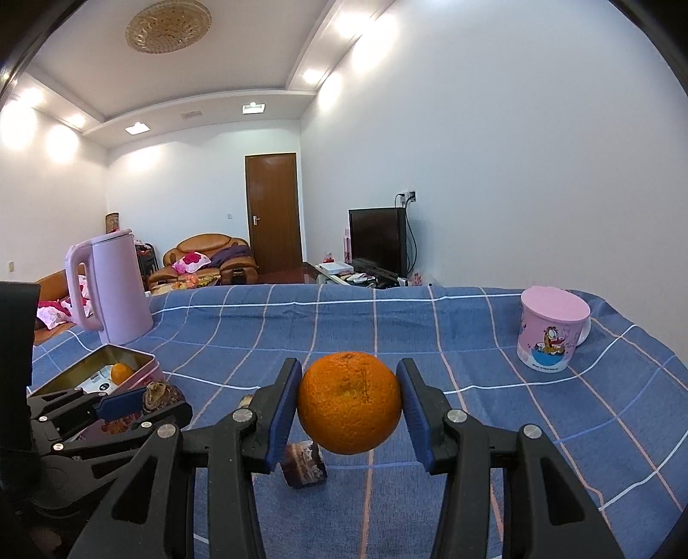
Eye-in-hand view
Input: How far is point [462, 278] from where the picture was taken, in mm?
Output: 1320
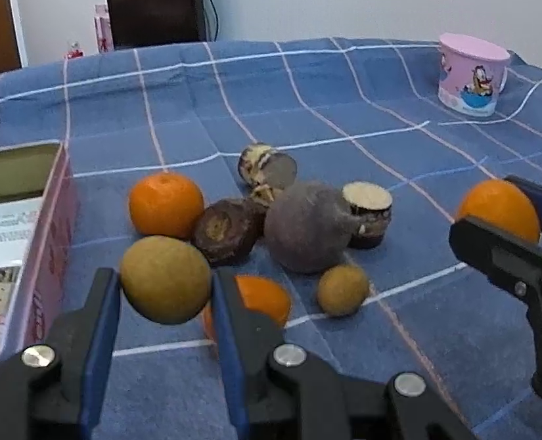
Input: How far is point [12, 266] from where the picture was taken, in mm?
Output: 203
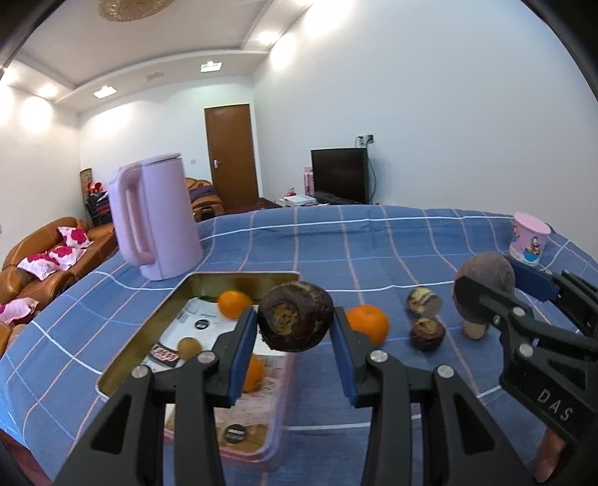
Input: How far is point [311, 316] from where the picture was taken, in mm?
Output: 104
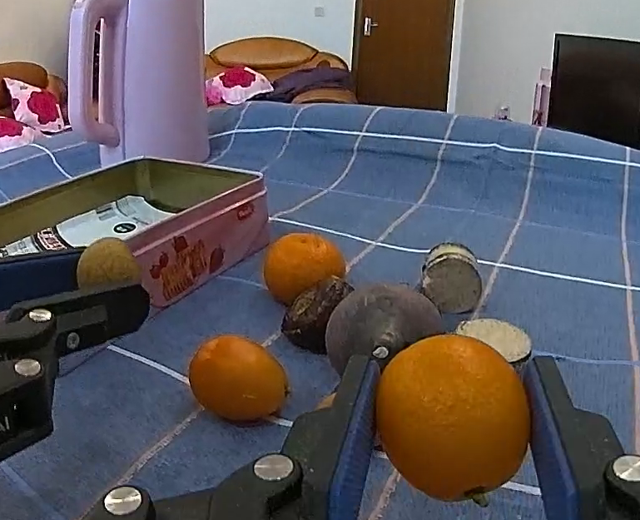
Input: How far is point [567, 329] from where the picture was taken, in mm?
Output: 248
